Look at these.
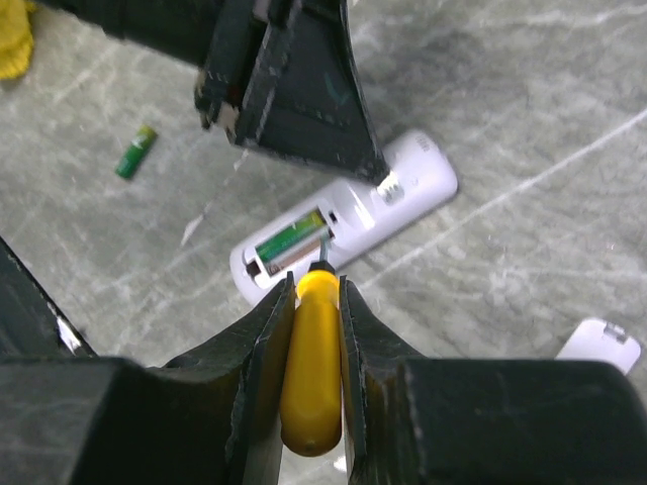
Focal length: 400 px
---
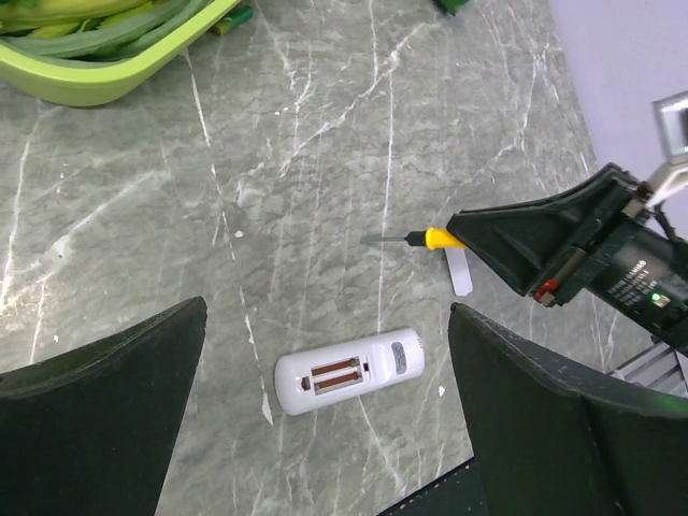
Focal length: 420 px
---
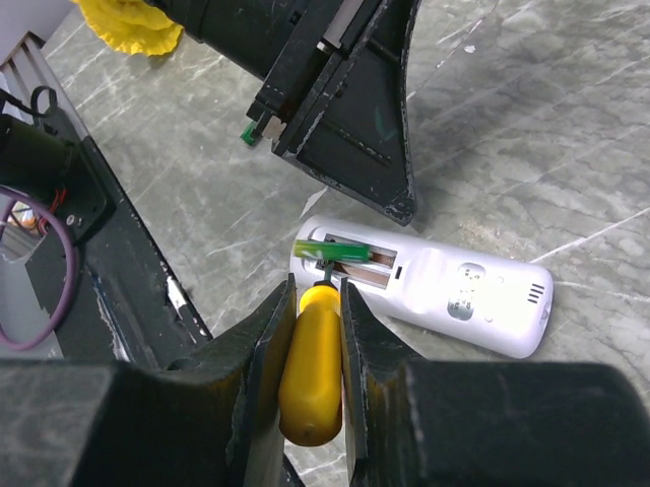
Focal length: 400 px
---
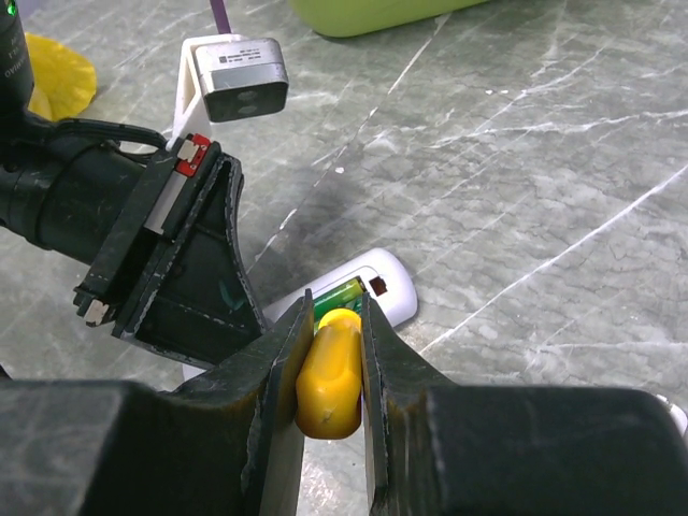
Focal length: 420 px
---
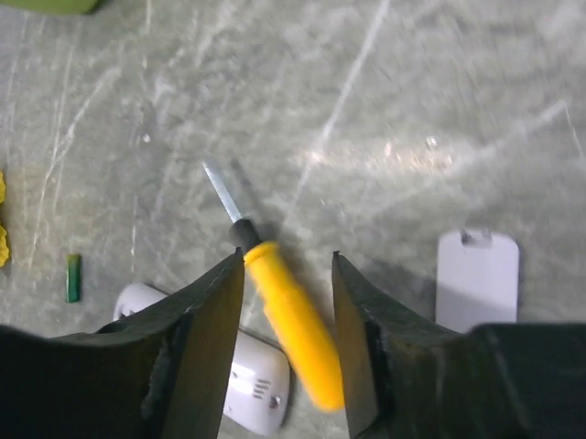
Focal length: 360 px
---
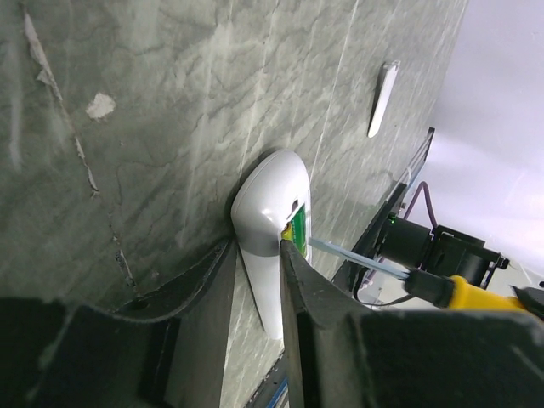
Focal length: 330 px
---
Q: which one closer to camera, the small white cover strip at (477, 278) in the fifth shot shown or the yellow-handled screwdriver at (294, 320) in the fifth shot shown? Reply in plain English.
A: Looking at the small white cover strip at (477, 278) in the fifth shot shown and the yellow-handled screwdriver at (294, 320) in the fifth shot shown, the camera sits closer to the small white cover strip.
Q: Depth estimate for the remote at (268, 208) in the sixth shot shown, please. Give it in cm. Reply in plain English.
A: Seen from the camera, the remote at (268, 208) in the sixth shot shown lies at a depth of 13.8 cm.
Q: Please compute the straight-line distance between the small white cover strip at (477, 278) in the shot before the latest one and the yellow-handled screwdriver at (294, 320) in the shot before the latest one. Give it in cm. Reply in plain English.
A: distance from the small white cover strip at (477, 278) in the shot before the latest one to the yellow-handled screwdriver at (294, 320) in the shot before the latest one is roughly 8.2 cm
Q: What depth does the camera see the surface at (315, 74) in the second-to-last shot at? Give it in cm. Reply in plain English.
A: The distance between the lens and the surface at (315, 74) in the second-to-last shot is 17.9 cm.
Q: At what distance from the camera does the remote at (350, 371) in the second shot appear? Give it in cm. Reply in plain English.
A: The remote at (350, 371) in the second shot sits 34.5 cm from the camera.
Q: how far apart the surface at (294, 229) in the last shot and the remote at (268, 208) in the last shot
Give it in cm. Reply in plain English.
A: The direct distance between the surface at (294, 229) in the last shot and the remote at (268, 208) in the last shot works out to 2.6 cm.
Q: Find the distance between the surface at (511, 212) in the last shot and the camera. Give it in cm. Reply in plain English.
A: The surface at (511, 212) in the last shot sits 64.8 cm from the camera.
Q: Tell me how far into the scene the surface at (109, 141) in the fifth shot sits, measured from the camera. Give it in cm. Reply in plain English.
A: The surface at (109, 141) in the fifth shot sits 29.0 cm from the camera.
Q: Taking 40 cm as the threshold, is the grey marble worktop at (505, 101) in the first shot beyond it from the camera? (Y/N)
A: N.
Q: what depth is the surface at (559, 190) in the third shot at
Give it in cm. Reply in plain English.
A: From the lens, the surface at (559, 190) in the third shot is about 20.6 cm away.
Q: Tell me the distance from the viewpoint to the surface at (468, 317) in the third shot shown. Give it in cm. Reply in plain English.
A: Measured from the camera, the surface at (468, 317) in the third shot shown is 18.8 cm away.
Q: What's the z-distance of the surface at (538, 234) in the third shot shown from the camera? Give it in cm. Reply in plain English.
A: Looking through the camera, the surface at (538, 234) in the third shot shown is about 20.4 cm away.
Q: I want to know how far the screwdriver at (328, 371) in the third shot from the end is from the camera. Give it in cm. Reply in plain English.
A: From where the picture was taken, the screwdriver at (328, 371) in the third shot from the end is about 8.5 cm away.
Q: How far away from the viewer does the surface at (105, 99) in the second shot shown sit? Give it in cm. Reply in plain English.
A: The surface at (105, 99) in the second shot shown appears at a camera distance of 29.0 cm.
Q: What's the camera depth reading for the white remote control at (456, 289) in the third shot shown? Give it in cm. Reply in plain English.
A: The estimated depth of the white remote control at (456, 289) in the third shot shown from the camera is 19.5 cm.
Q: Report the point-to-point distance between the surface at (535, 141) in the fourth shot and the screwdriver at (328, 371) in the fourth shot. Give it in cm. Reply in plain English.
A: The screwdriver at (328, 371) in the fourth shot lies at a distance from the surface at (535, 141) in the fourth shot of about 25.1 cm.
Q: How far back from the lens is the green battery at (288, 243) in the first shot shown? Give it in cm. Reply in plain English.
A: The green battery at (288, 243) in the first shot shown is at a depth of 23.2 cm.
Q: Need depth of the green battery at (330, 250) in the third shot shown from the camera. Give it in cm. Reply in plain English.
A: Seen from the camera, the green battery at (330, 250) in the third shot shown lies at a depth of 22.7 cm.
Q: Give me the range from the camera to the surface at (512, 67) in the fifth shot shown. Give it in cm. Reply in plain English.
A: The surface at (512, 67) in the fifth shot shown lies at roughly 13.1 cm from the camera.
